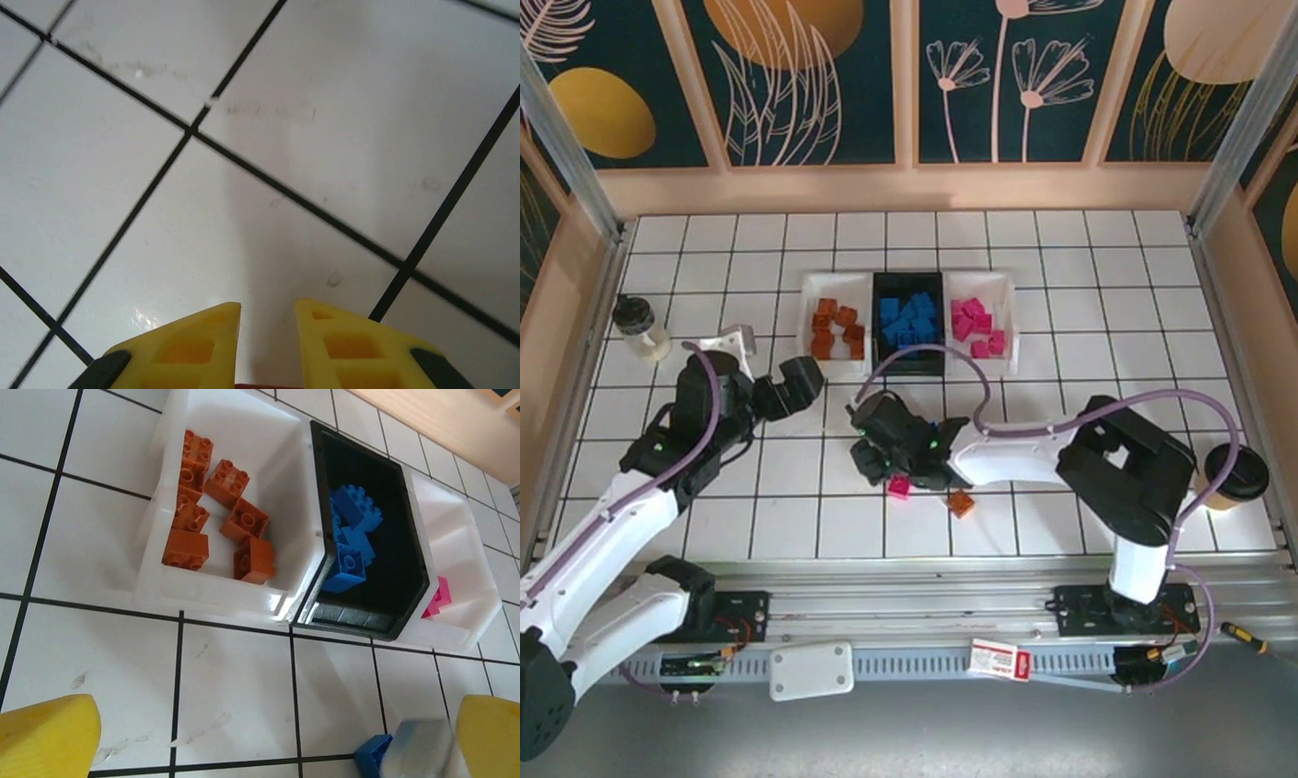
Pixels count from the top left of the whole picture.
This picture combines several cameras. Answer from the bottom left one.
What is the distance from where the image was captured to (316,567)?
268 millimetres

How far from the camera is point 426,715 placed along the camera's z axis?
14.53 inches

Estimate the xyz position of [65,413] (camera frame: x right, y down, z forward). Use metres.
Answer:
(-0.154, -0.135, 0.291)

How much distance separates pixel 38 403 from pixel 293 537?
222 mm

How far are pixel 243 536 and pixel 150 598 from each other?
0.11 meters

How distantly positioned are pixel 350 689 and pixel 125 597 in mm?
211

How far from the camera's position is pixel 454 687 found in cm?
40.8

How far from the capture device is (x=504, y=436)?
2.116 ft

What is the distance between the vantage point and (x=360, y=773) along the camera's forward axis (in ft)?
0.99

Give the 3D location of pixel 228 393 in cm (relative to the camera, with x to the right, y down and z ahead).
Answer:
(-2.5, -15.3, 28.9)

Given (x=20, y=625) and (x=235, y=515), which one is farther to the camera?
(x=235, y=515)

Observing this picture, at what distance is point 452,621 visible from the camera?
41.2 cm

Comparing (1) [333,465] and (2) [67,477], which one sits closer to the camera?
(2) [67,477]

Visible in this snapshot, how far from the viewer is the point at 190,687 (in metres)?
0.26

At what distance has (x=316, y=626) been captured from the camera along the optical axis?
0.30 m

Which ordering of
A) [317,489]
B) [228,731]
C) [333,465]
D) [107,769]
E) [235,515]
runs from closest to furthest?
1. [107,769]
2. [228,731]
3. [317,489]
4. [235,515]
5. [333,465]

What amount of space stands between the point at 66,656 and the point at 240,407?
230mm
